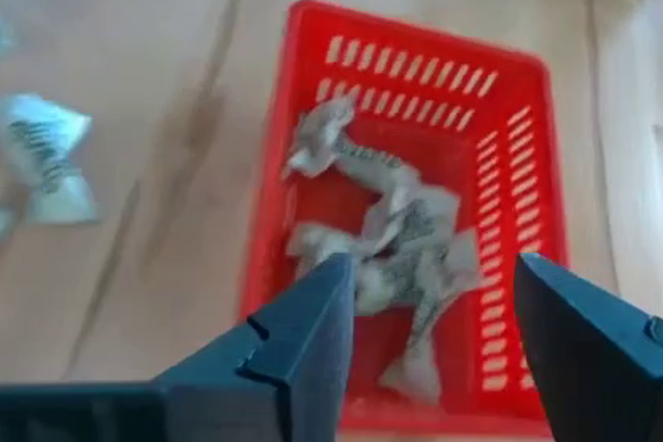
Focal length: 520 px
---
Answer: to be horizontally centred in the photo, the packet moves right.
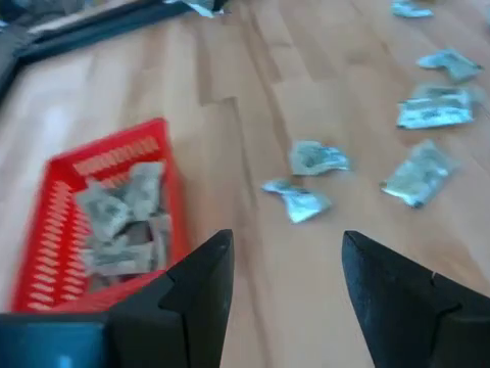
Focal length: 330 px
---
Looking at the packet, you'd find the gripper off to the left in this shot.
